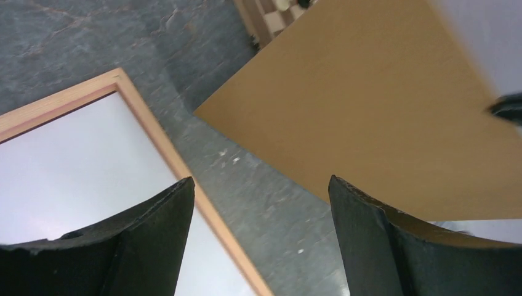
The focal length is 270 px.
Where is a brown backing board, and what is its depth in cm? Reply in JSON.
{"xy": [356, 103], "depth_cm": 26.2}
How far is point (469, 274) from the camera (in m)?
0.051
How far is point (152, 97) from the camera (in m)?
0.368
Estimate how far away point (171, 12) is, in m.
0.388
